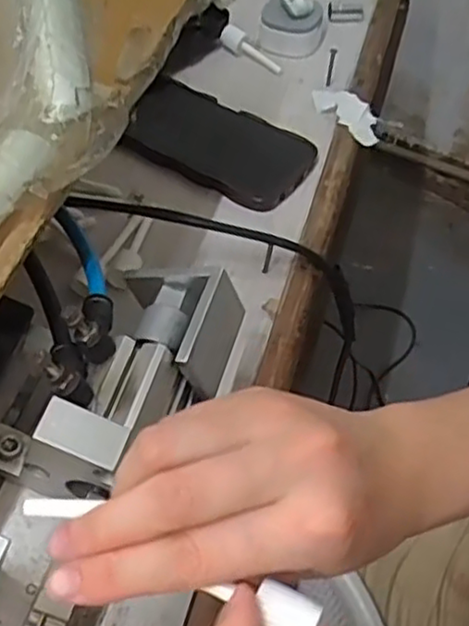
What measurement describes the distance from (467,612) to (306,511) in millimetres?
334

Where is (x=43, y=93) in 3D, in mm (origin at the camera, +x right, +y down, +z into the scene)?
(-90, -103, 325)

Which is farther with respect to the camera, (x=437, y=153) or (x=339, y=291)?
(x=437, y=153)

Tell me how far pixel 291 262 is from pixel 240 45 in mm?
269

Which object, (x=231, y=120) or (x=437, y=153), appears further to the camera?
(x=437, y=153)

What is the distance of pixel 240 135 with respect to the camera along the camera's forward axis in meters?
0.562

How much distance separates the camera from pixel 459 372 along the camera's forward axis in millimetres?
1583

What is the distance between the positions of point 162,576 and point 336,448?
0.217 feet

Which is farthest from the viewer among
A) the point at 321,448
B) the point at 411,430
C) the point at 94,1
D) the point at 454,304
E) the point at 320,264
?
the point at 454,304

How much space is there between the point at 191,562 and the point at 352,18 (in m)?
0.607

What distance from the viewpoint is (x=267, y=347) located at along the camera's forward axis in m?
0.430

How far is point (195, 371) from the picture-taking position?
332mm

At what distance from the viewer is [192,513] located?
20.0 cm

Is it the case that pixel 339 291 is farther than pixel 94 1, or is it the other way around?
pixel 339 291

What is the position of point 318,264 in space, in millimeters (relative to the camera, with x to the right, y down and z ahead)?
(57, -32, 472)

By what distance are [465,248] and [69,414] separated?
1396 millimetres

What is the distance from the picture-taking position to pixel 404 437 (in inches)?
10.36

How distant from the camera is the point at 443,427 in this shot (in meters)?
0.274

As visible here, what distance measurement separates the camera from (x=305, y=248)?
46.5cm

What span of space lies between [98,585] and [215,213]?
362mm

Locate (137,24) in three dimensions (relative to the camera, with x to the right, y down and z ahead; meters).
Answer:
(-0.053, -0.157, 0.380)

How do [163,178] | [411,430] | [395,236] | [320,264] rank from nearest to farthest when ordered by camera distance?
[411,430] → [320,264] → [163,178] → [395,236]

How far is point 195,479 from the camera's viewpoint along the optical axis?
0.661 feet
